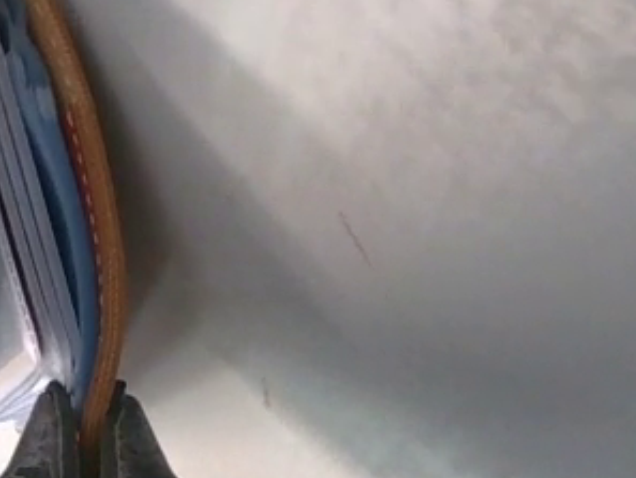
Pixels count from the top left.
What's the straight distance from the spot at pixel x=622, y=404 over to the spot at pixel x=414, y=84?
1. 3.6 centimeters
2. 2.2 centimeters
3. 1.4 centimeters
1. 3.6 centimeters
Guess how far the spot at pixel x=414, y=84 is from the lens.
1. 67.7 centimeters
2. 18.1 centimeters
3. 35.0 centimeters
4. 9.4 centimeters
4. 9.4 centimeters
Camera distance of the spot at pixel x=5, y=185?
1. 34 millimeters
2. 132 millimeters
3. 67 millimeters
2. 132 millimeters
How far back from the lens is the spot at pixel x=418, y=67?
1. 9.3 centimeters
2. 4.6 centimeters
1. 9.3 centimeters
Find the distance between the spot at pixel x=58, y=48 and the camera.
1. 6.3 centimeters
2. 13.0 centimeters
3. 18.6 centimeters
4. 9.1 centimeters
2. 13.0 centimeters
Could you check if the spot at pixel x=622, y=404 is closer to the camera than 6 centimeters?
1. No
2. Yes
1. No
